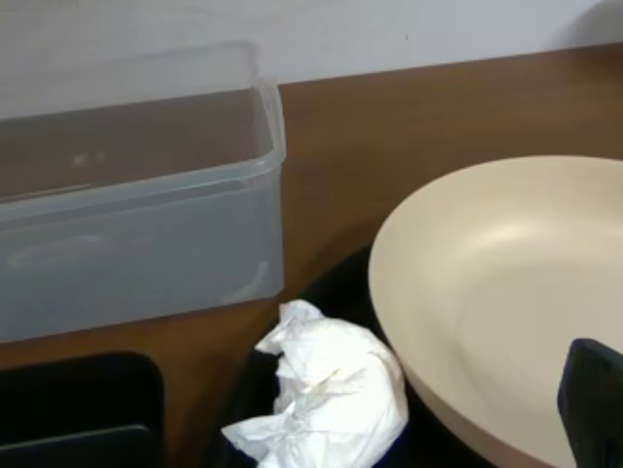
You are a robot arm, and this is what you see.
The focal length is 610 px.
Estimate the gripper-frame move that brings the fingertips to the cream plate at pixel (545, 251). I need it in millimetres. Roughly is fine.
Shift 158 millimetres right, 127 millimetres down and 220 millimetres forward.
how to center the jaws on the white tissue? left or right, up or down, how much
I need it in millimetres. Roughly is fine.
Slide 24 millimetres right and 131 millimetres down.
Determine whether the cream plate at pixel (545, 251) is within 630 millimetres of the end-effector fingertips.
Yes
